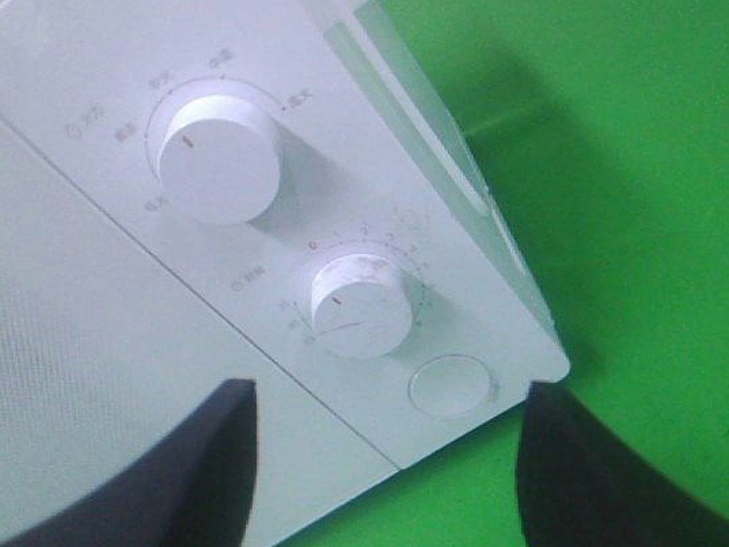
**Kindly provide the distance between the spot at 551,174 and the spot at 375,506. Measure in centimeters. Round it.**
22 cm.

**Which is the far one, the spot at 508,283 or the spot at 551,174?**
The spot at 551,174.

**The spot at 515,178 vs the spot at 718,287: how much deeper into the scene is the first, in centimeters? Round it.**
15 cm.

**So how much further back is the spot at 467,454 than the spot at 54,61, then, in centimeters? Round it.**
11 cm.

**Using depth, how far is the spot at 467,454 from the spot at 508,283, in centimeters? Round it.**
10 cm.

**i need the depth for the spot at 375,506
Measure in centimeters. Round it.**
33 cm.

